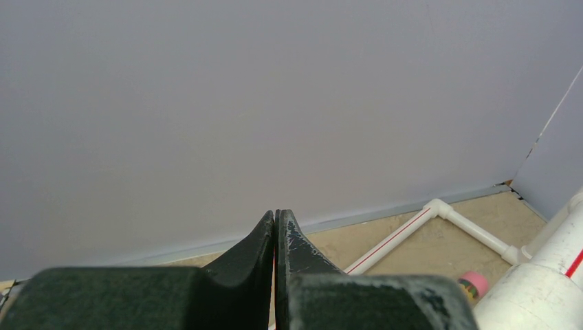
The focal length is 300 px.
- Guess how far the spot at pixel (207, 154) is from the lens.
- 487mm
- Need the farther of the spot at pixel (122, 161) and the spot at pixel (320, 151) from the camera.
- The spot at pixel (320, 151)
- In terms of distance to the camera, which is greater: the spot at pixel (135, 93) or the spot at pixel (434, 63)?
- The spot at pixel (434, 63)
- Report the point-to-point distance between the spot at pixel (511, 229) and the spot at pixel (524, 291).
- 649mm
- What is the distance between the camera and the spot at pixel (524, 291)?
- 128mm
